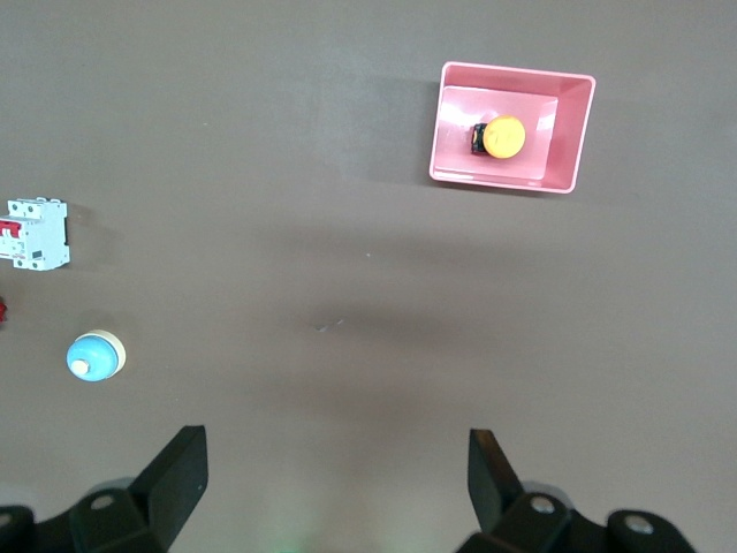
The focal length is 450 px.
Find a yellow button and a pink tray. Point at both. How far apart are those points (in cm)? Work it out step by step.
Yellow button: pixel (504, 129), depth ≈ 41.3 cm
Pink tray: pixel (551, 103), depth ≈ 48.2 cm
Offset across the image ≈ 8.9 cm
Depth offset = 48.2 - 41.3 = 6.9 cm
Straight-line distance = sqrt(offset across the image^2 + depth offset^2) = sqrt(8.9^2 + 6.9^2) = 11.3 cm
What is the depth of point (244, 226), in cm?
52.7
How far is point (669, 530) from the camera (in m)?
0.095
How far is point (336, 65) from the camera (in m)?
0.479
